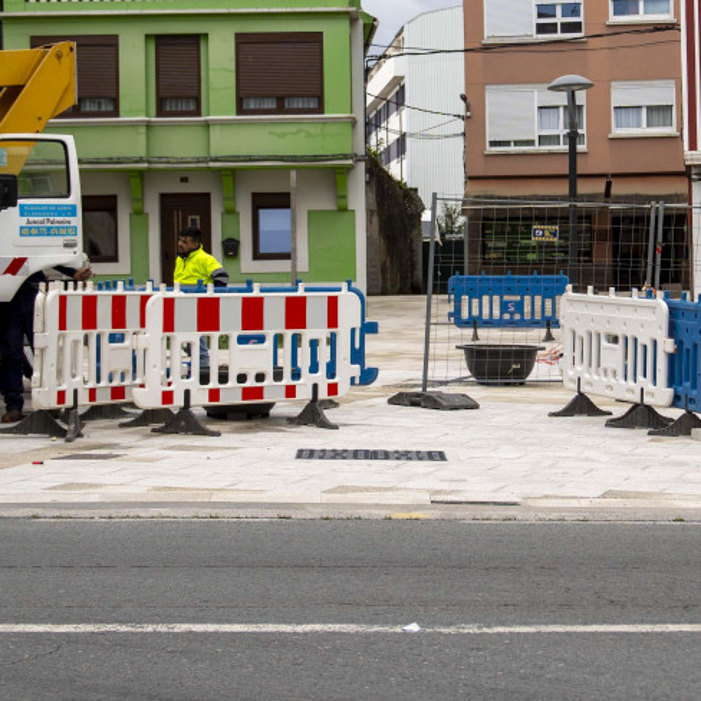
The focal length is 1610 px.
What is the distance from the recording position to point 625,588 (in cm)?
699

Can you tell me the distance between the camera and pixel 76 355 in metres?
12.7

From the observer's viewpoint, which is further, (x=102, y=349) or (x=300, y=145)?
(x=300, y=145)

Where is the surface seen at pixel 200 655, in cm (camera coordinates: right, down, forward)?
(-53, 106, 570)

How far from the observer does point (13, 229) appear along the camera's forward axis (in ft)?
45.6

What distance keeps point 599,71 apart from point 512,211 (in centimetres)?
941

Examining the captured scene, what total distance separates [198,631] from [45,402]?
661 cm

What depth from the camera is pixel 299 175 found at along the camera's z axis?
130ft

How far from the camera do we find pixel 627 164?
39912mm

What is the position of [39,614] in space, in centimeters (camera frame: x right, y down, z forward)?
(-122, 103, 633)

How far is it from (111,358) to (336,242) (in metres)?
26.7

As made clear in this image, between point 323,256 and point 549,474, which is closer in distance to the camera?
point 549,474

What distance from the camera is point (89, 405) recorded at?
13379 millimetres

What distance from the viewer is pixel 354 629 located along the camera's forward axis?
6.12m

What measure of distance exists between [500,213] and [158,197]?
11.3 meters

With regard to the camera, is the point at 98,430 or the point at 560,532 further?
the point at 98,430

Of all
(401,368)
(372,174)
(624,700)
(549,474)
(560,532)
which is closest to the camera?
(624,700)

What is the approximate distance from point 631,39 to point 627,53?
1.23ft

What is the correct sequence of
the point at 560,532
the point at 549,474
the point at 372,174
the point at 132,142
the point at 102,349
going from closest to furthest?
the point at 560,532 < the point at 549,474 < the point at 102,349 < the point at 132,142 < the point at 372,174

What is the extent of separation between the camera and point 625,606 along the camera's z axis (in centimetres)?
659

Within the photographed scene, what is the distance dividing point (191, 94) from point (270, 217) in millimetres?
3621

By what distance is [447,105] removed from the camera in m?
68.9

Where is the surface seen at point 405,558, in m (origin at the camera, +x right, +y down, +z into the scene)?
(0.26, 0.97, 7.69)
